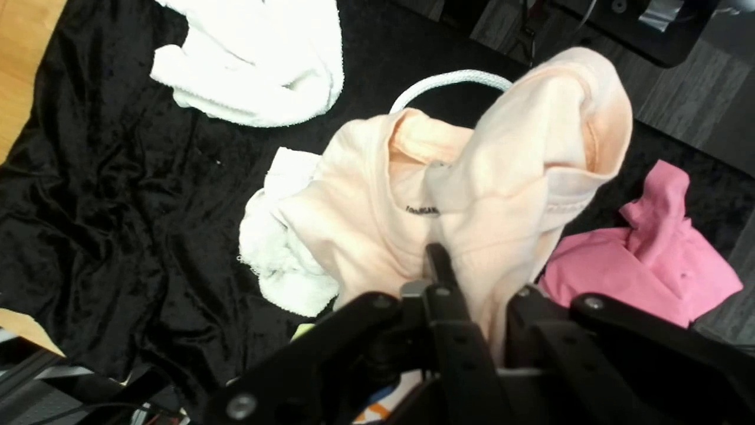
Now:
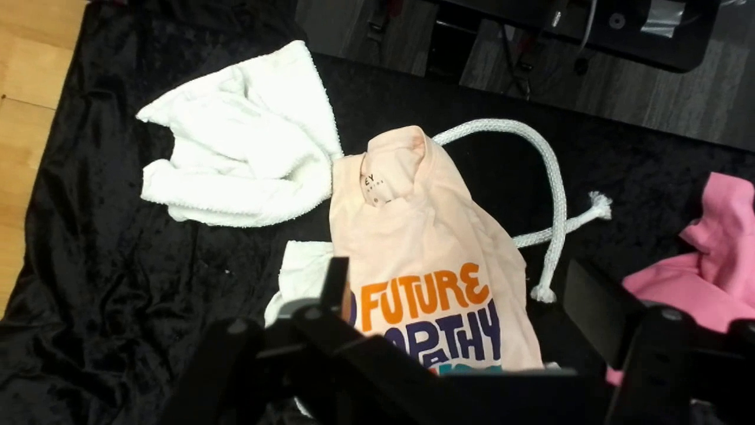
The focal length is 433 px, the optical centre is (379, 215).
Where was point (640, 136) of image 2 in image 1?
hidden
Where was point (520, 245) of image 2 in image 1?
hidden
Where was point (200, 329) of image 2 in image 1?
[186, 208]
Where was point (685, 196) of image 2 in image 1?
[633, 178]
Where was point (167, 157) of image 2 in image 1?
[179, 44]
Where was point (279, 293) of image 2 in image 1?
[262, 190]
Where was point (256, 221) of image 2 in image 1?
[252, 120]
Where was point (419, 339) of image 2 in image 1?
hidden
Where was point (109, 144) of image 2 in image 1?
[125, 20]
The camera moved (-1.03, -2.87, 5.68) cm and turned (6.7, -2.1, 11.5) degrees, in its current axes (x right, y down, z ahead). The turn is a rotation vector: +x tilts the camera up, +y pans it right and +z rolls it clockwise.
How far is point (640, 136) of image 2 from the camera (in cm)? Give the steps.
Match in image 1: hidden, so can't triangulate
Estimated depth ~ 49.8 cm
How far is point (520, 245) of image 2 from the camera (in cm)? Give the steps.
Match in image 1: hidden, so can't triangulate
Estimated depth ~ 48.8 cm
